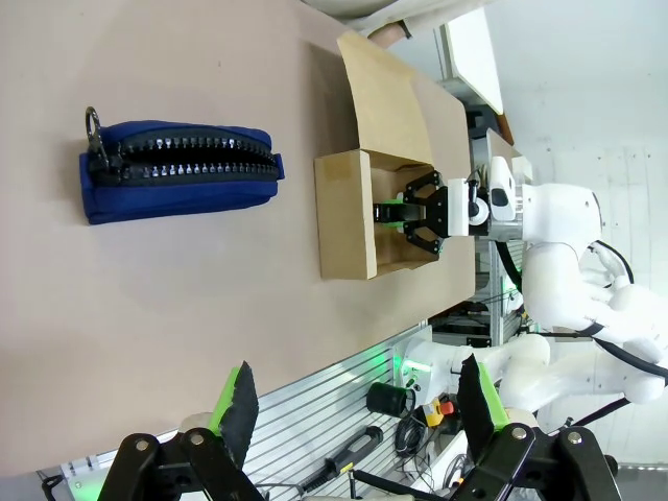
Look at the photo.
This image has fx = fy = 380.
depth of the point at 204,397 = 410mm.
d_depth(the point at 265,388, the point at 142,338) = 127mm.
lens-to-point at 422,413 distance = 1064mm.
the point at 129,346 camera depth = 345mm.
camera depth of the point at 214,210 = 416mm.
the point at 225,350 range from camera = 438mm.
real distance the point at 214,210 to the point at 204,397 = 221mm.
